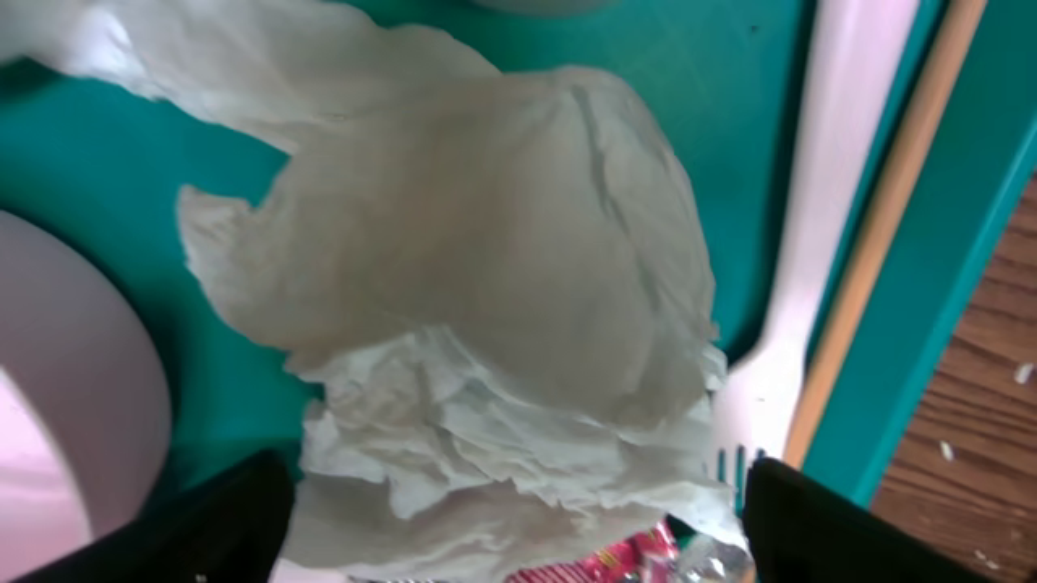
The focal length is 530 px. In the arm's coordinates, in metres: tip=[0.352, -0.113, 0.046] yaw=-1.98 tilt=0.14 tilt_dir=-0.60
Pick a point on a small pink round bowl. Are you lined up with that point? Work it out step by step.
Small pink round bowl: pixel (85, 394)
Spot straight below the gripper: (514, 452)
Offset right in the image ≈ -0.084 m
Offset up in the image ≈ 0.009 m
Image right, in the arm's axes = (cos(yaw), sin(yaw)) = (cos(-1.98), sin(-1.98)) = (-0.398, -0.917)
Image up, in the arm's axes = (-sin(yaw), cos(yaw)) = (0.917, -0.398)
Move = offset right · image right + offset up · image up = -0.084 · (-0.398, -0.917) + 0.009 · (0.917, -0.398) = (0.042, 0.073) m
New position = tip + move = (0.352, -0.113) + (0.042, 0.073) = (0.394, -0.040) m
Distance to move = √(0.042² + 0.073²) = 0.084 m
Lined up (within 0.02 m)? 0.084 ≥ 0.02, so no
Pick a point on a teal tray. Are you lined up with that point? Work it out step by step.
Teal tray: pixel (102, 148)
Spot straight below the gripper: (514, 452)
Offset right in the image ≈ -0.097 m
Offset up in the image ≈ 0.055 m
Image right, in the arm's axes = (cos(yaw), sin(yaw)) = (cos(-1.98), sin(-1.98)) = (-0.398, -0.917)
Image up, in the arm's axes = (-sin(yaw), cos(yaw)) = (0.917, -0.398)
Move = offset right · image right + offset up · image up = -0.097 · (-0.398, -0.917) + 0.055 · (0.917, -0.398) = (0.089, 0.067) m
New position = tip + move = (0.352, -0.113) + (0.089, 0.067) = (0.441, -0.046) m
Distance to move = √(0.089² + 0.067²) = 0.111 m
Lined up (within 0.02 m)? 0.111 ≥ 0.02, so no
